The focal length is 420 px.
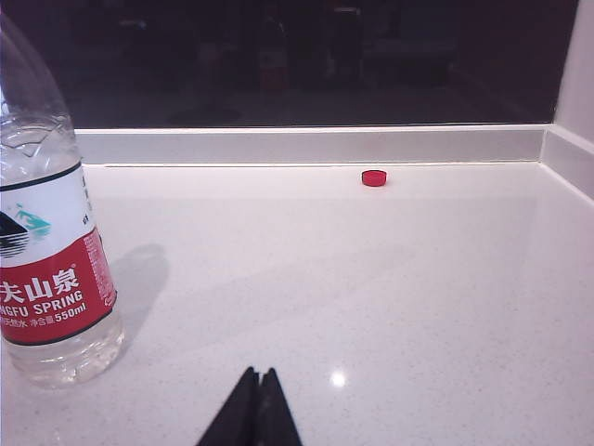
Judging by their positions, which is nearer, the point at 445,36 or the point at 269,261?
the point at 269,261

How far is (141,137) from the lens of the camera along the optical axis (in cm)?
64.6

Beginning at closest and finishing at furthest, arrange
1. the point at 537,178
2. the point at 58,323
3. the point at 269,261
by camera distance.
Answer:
the point at 58,323, the point at 269,261, the point at 537,178

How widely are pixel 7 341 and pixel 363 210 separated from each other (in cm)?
35.4

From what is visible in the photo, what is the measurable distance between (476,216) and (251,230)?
0.246 meters

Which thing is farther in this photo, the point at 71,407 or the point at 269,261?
the point at 269,261

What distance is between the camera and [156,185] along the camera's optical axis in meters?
0.597

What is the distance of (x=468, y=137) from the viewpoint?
0.612 metres

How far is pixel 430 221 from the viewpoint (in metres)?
0.454

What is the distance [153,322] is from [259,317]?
0.079 m

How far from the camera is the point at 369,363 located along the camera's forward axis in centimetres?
26.8

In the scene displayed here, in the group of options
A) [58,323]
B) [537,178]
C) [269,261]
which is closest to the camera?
[58,323]

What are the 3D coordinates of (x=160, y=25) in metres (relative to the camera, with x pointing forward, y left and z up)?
(0.601, 0.201, 0.277)

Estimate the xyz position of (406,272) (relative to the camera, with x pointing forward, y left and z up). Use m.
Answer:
(0.363, -0.089, -0.044)

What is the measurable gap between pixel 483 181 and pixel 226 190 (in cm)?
34.0

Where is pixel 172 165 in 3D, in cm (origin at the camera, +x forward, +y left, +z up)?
(66.1, 20.4, 8.7)

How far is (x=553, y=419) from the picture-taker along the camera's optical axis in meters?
0.226

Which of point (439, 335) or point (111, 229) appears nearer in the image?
point (439, 335)

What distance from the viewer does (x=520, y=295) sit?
32.8 cm

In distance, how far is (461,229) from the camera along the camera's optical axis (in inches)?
17.12

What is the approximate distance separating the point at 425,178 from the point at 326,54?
0.739 feet

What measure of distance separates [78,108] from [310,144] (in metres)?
0.368

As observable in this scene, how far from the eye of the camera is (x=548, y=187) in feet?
1.735
